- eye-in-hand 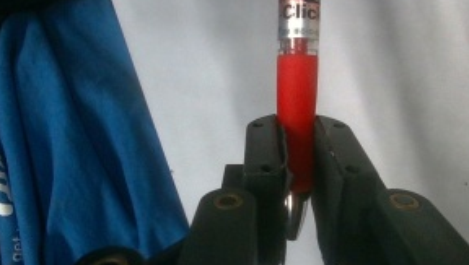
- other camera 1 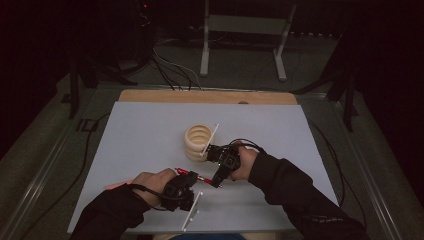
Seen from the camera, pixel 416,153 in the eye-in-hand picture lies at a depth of 17 cm.
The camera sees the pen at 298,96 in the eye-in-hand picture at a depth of 9 cm.
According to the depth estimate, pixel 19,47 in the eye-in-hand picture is 26 cm from the camera.
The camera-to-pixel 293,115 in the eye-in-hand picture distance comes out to 9 cm.
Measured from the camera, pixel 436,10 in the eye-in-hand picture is 16 cm away.
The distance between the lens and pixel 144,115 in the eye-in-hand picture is 25 cm.
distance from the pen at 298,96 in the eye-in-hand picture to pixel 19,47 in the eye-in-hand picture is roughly 25 cm
